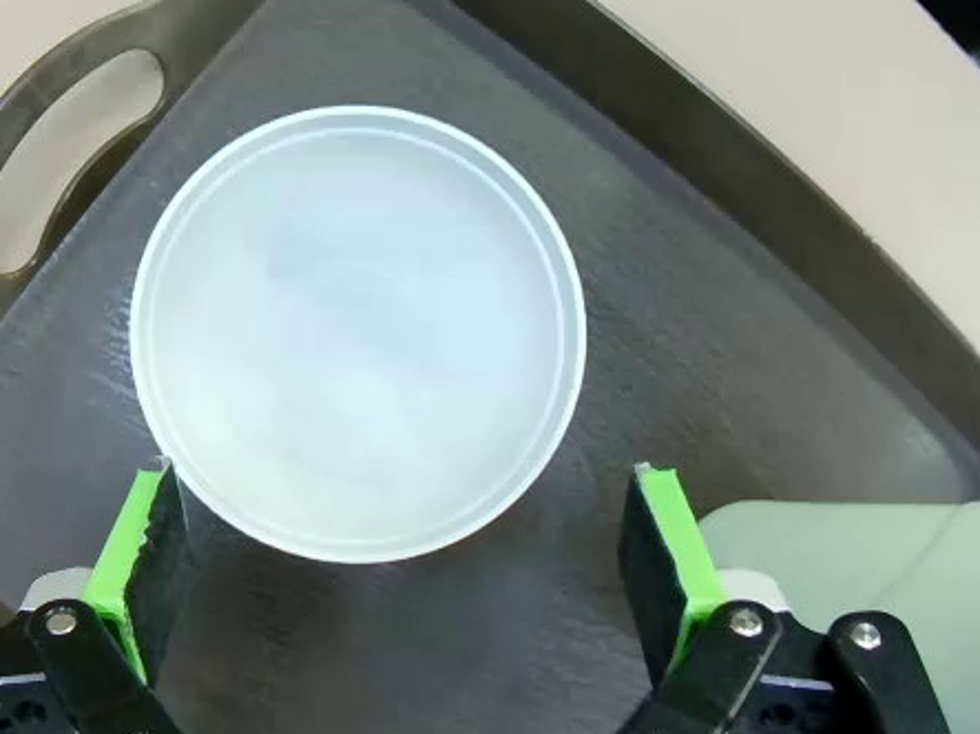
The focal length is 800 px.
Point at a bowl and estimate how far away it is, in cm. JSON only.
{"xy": [359, 334], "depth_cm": 23.9}
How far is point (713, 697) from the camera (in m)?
0.077
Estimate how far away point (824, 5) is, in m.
0.301
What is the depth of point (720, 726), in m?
0.073
